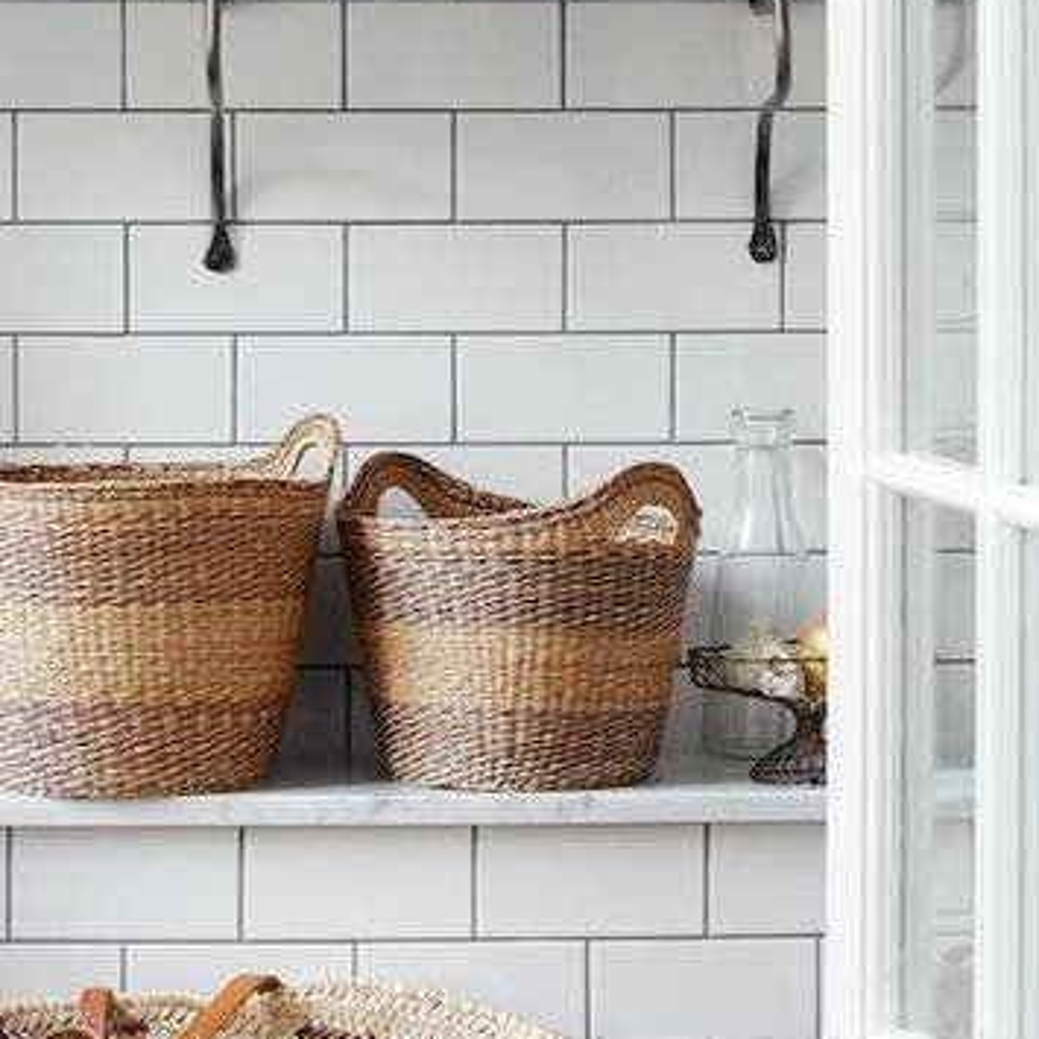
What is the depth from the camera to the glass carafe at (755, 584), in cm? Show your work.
Opposite edges: (772, 409), (757, 759)
Real span across the view ≈ 28.5 cm
Span in the image = √((772 - 757)² + (759 - 409)²) = 350 px
Focal length ≈ 3040 px
Depth = focal length × real span / span in the image = 3040 × 28.5 / 350 = 247.5 cm
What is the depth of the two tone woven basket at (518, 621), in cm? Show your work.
Opposite edges: (335, 528), (701, 528)
Real span across the view ≈ 27.6 cm
Span in the image = 701 - 335 = 366 px
Depth = focal length × real span / span in the image = 3040 × 27.6 / 366 = 229.2 cm
